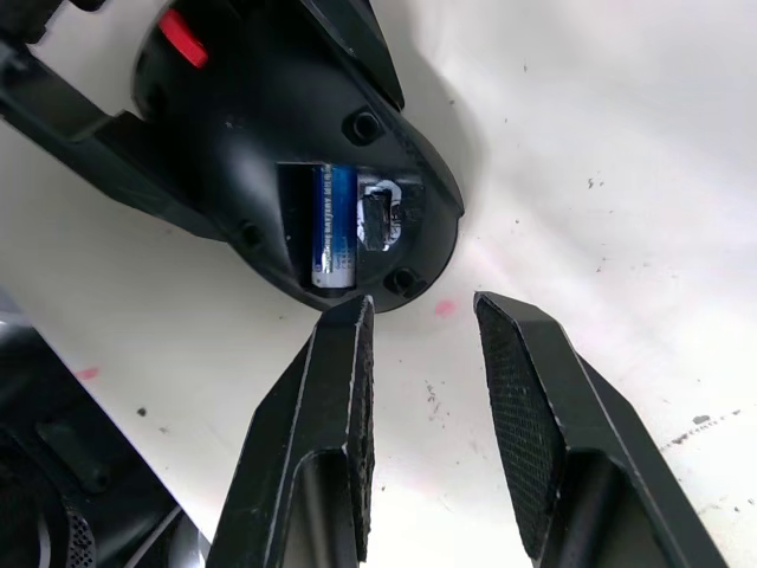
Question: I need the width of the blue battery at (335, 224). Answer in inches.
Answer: 0.5 inches

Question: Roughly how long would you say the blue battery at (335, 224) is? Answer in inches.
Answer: 1.3 inches

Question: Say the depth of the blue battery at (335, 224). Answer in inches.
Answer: 4.8 inches

